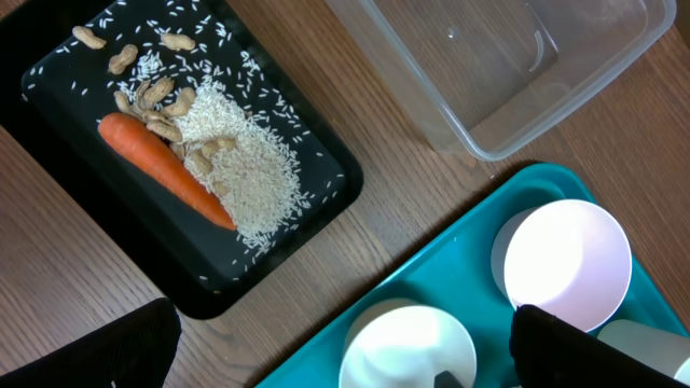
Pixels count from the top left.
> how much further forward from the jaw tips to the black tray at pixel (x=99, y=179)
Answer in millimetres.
203 mm
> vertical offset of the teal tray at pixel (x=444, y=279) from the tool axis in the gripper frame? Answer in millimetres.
149 mm down
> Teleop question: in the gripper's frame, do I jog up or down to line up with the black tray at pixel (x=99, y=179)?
down
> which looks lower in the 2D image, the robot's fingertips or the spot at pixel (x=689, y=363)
the spot at pixel (x=689, y=363)
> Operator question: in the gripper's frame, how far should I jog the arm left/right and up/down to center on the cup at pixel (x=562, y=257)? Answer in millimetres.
207 mm right, then 128 mm down
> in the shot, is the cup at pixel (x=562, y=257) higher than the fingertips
yes
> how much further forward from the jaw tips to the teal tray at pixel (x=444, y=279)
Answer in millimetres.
195 mm
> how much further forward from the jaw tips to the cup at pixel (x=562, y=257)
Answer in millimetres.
203 mm
